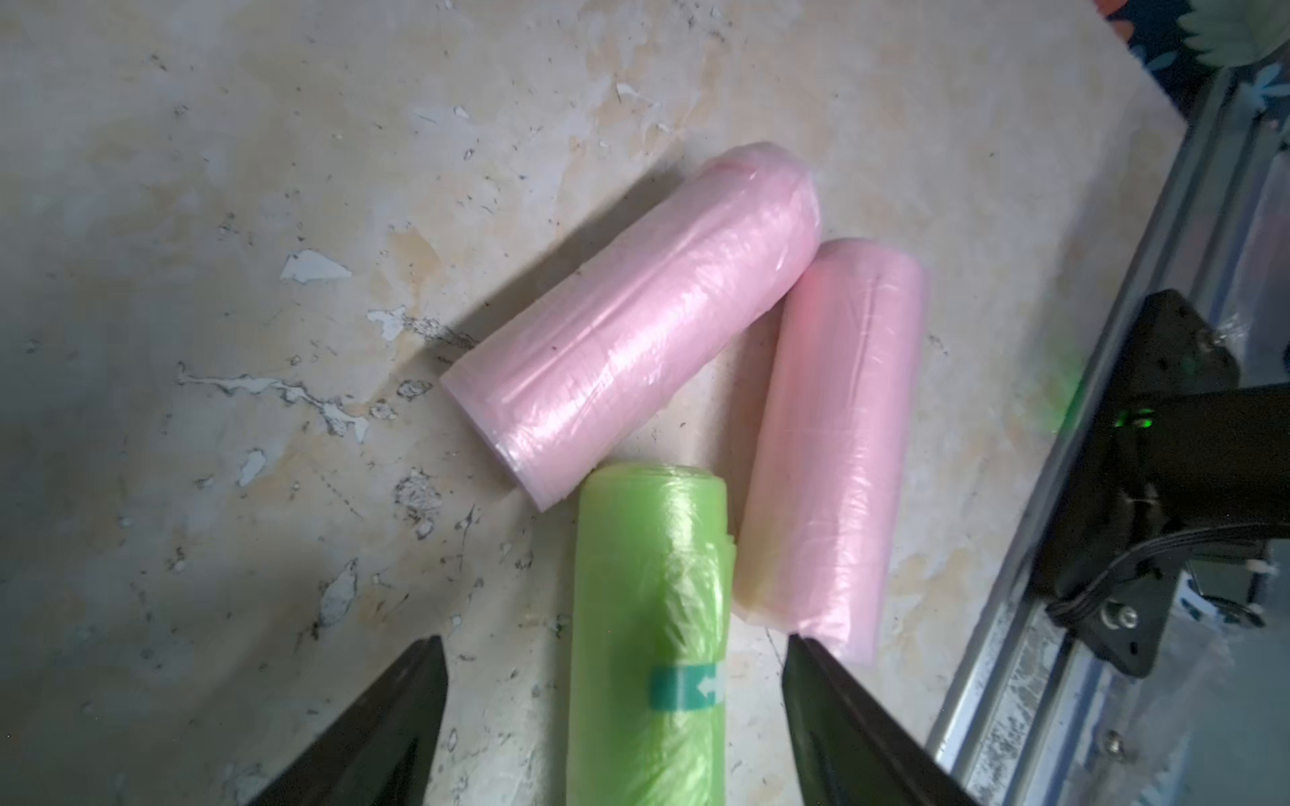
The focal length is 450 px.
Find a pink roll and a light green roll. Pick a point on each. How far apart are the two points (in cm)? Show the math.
Pink roll: pixel (588, 362), depth ≈ 12.8 cm
Light green roll: pixel (656, 547), depth ≈ 12.8 cm
Offset in the image plane ≈ 5.3 cm
Depth offset = 12.8 − 12.8 = 0.0 cm
Total distance = √(offset in the image plane² + depth offset²) = √(5.3² + 0.0²) = 5.3 cm
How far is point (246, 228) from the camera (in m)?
0.150
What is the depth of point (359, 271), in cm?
15.8
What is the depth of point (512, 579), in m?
0.156
